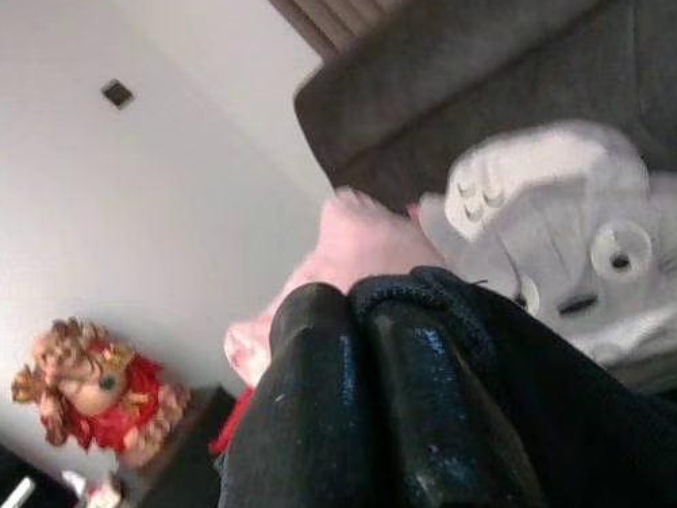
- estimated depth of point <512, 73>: 34.4 in
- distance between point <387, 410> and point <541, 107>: 34.9 in
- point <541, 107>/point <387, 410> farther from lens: point <541, 107>
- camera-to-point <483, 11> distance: 33.7 in
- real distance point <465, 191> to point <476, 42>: 9.4 in
